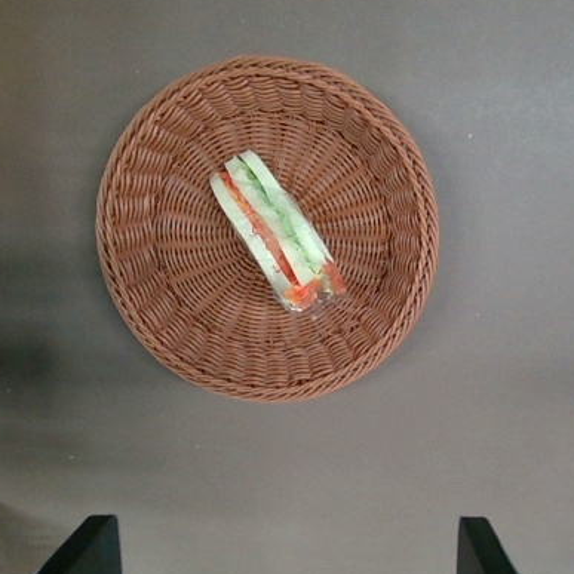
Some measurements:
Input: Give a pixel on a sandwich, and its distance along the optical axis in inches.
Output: [276, 233], 17.6 inches
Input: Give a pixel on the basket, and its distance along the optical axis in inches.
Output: [168, 319], 21.2 inches
